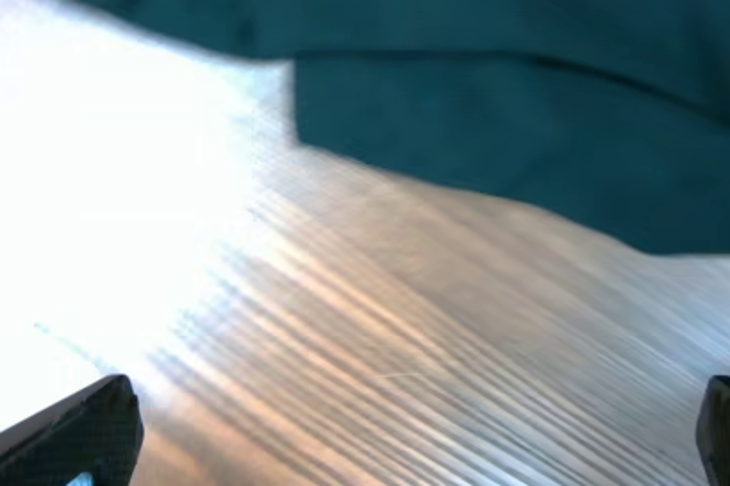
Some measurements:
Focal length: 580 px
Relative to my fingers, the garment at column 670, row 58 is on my right.
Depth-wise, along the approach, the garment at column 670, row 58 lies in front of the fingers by 0.188 m.
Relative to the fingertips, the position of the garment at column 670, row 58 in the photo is higher.
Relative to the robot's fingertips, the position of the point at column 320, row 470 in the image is lower.
